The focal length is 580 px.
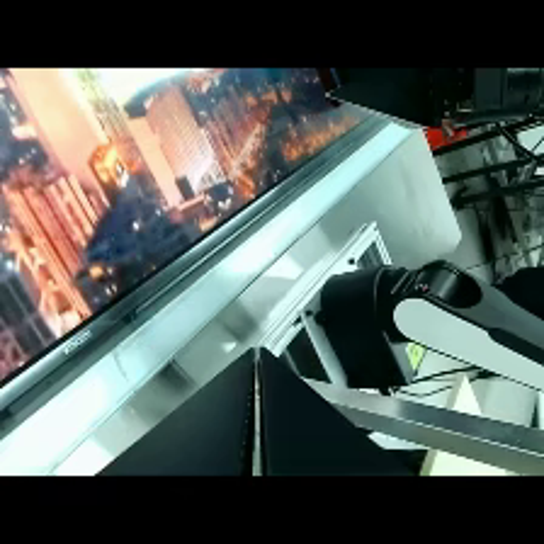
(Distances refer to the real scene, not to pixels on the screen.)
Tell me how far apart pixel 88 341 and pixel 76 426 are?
71mm

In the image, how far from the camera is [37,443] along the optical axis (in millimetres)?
403

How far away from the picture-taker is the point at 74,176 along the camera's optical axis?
1.541ft

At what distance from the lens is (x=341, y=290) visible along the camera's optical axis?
0.66 m

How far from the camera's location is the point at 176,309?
522mm

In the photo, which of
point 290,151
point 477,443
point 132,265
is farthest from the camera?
point 290,151

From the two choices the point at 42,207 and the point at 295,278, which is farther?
the point at 295,278

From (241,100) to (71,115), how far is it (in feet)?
0.77

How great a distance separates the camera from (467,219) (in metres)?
3.32

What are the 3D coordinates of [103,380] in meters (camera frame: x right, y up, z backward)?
(-0.116, -0.076, -0.451)

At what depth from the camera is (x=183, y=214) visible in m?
0.56

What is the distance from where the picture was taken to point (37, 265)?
1.428 ft

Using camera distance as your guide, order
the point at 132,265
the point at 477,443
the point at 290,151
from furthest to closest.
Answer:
the point at 290,151 → the point at 132,265 → the point at 477,443

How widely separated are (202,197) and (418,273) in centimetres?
23.3

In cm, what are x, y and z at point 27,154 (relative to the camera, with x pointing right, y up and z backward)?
(-17.0, 9.6, -44.0)

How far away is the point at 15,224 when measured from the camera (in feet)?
1.40

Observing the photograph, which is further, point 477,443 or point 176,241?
point 176,241

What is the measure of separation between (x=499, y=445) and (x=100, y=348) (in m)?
0.30

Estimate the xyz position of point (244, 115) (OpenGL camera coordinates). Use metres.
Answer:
(-0.011, 0.186, -0.654)

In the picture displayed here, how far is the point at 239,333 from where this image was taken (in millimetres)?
583

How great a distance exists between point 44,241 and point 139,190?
11.0cm

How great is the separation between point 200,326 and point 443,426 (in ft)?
0.83

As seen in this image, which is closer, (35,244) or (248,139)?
(35,244)
